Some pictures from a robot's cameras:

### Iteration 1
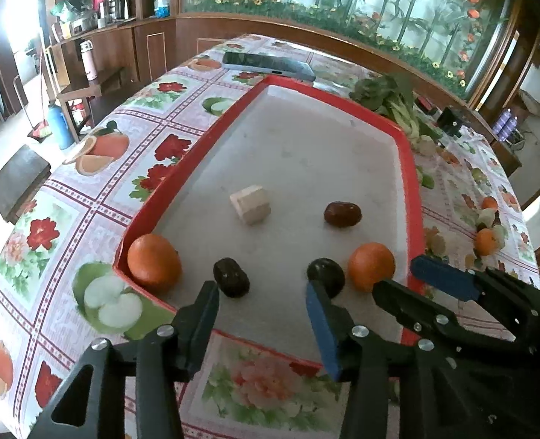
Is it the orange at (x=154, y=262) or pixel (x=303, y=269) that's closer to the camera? the orange at (x=154, y=262)

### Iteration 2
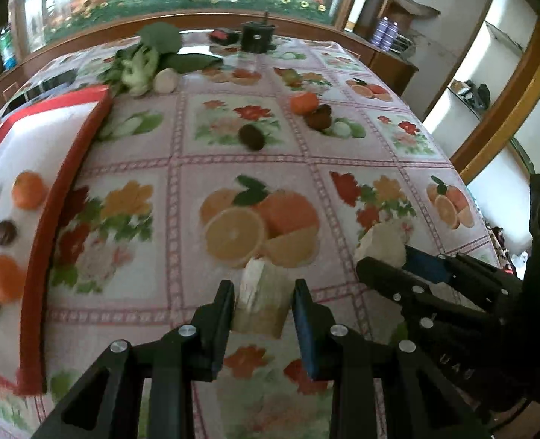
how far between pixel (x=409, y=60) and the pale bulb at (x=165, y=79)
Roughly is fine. 1679 mm

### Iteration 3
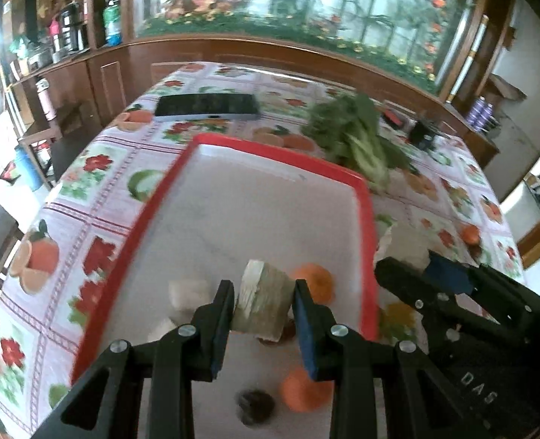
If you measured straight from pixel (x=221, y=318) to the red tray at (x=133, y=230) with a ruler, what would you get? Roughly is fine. 125 mm

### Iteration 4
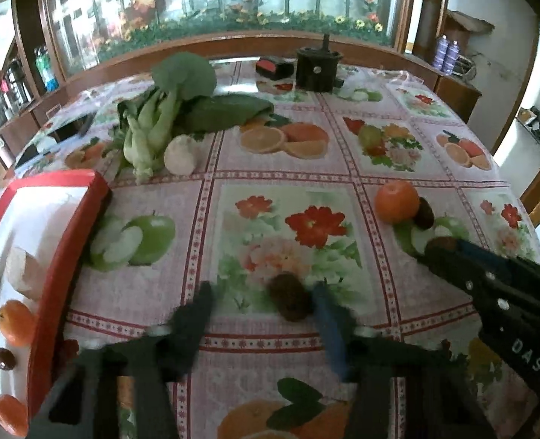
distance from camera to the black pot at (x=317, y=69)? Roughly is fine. 264 mm
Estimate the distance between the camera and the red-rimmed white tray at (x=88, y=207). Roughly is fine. 130 mm
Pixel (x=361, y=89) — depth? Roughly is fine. 304 mm

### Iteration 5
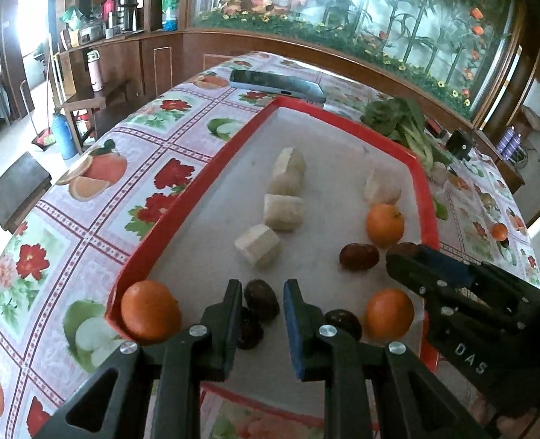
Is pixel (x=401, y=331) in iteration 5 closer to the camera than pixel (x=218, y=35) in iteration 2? yes
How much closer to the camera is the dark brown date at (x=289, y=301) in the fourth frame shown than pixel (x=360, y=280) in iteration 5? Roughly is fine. 48 mm
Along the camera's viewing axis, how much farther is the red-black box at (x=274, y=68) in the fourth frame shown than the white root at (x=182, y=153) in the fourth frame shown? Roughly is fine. 135 mm
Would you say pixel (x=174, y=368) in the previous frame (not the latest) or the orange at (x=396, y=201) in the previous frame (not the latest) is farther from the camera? the orange at (x=396, y=201) in the previous frame (not the latest)
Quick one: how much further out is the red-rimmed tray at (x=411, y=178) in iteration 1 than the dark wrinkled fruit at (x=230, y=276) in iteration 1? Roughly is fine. 79 mm
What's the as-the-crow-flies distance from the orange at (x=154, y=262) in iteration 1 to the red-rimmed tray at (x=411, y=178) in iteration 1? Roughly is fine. 249 mm
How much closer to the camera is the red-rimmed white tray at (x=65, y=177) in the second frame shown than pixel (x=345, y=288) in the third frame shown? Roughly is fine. 71 mm
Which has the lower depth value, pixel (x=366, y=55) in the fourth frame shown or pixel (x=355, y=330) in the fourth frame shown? pixel (x=355, y=330) in the fourth frame shown
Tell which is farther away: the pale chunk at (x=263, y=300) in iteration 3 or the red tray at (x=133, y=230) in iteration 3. the red tray
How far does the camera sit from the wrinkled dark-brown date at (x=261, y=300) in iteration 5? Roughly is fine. 127 mm
